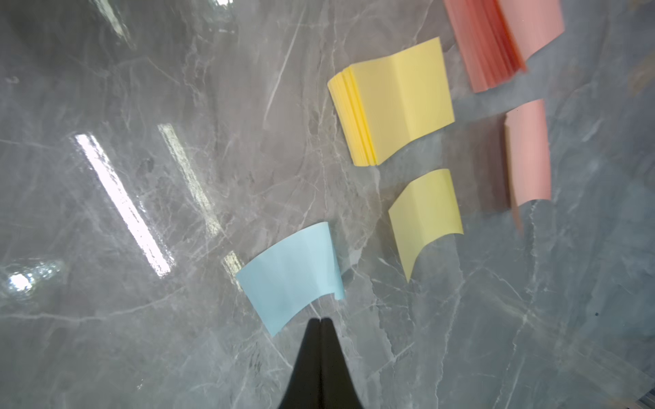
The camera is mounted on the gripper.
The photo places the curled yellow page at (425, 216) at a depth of 0.174 m.
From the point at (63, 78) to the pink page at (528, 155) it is 0.298 m.
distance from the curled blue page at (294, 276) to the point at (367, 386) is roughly 0.122 m
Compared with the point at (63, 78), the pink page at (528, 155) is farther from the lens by 0.060 m.
